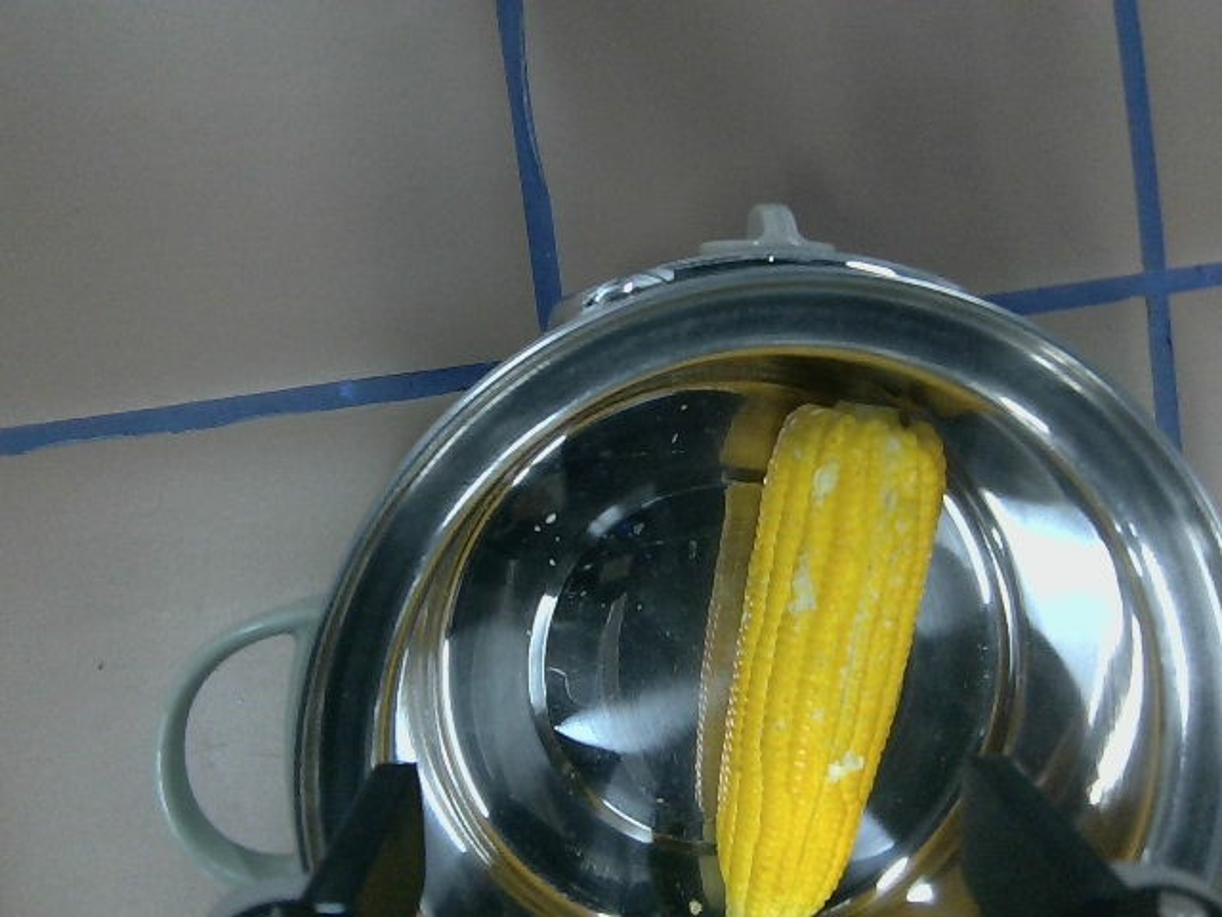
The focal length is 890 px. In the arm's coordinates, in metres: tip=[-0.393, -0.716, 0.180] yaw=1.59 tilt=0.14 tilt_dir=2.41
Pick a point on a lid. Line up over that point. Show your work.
Lid: at (527, 639)
Spot straight below the gripper: (617, 628)
Error right in the picture: about -0.030 m
Error up in the picture: about -0.001 m
Picture right, in the arm's axes = (cos(yaw), sin(yaw)) = (cos(1.59), sin(1.59)) = (-0.019, 1.000)
Picture up, in the arm's axes = (-sin(yaw), cos(yaw)) = (-1.000, -0.019)
Move = error right * picture right + error up * picture up = -0.030 * (-0.019, 1.000) + (-0.001) * (-1.000, -0.019) = (0.002, -0.030) m
Target = tip + move = (-0.393, -0.716) + (0.002, -0.030) = (-0.391, -0.746) m
Length of the move = sqrt(0.002^2 + (-0.030)^2) = 0.030 m
Lined up already (within 0.02 m)? 0.030 >= 0.02, so no
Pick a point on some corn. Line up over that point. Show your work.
Corn: at (854, 482)
Spot straight below the gripper: (617, 628)
Error right in the picture: about 0.063 m
Error up in the picture: about 0.050 m
Picture right, in the arm's axes = (cos(yaw), sin(yaw)) = (cos(1.59), sin(1.59)) = (-0.019, 1.000)
Picture up, in the arm's axes = (-sin(yaw), cos(yaw)) = (-1.000, -0.019)
Move = error right * picture right + error up * picture up = 0.063 * (-0.019, 1.000) + 0.050 * (-1.000, -0.019) = (-0.051, 0.062) m
Target = tip + move = (-0.393, -0.716) + (-0.051, 0.062) = (-0.444, -0.654) m
Length of the move = sqrt((-0.051)^2 + 0.062^2) = 0.080 m
Lined up already (within 0.02 m)? 0.080 >= 0.02, so no
